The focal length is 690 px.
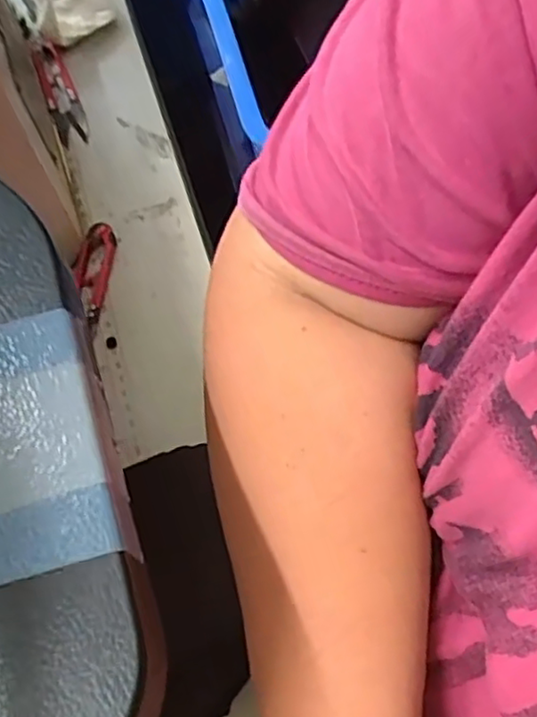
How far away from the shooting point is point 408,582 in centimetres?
23.8

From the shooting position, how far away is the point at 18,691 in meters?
0.160

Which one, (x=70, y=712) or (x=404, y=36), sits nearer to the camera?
(x=70, y=712)

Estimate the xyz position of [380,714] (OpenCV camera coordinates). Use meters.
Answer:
(0.038, 0.121, 0.222)

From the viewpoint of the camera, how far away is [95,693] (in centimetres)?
15.8

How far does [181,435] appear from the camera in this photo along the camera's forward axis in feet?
1.289

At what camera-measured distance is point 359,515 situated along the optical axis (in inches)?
9.17

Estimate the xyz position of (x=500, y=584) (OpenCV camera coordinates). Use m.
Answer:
(0.081, 0.079, 0.232)

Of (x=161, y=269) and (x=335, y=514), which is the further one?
(x=161, y=269)

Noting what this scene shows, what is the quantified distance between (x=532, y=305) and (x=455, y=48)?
7.1 centimetres

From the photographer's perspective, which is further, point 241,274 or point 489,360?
point 241,274

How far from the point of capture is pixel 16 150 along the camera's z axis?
0.403 metres

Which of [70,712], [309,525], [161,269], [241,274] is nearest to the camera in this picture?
[70,712]

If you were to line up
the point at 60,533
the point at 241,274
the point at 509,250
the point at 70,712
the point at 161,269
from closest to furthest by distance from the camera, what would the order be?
the point at 70,712 → the point at 60,533 → the point at 509,250 → the point at 241,274 → the point at 161,269

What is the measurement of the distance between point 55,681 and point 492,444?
14.0 centimetres

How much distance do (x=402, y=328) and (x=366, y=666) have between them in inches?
4.78

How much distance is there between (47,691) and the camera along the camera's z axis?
15.9 centimetres

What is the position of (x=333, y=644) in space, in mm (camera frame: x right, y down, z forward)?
(22, 98, 227)

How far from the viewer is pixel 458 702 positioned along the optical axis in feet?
0.852

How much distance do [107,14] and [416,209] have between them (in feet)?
1.427

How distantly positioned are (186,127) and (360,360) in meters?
0.974

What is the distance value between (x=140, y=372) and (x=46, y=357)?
21.1cm

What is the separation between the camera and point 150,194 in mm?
484
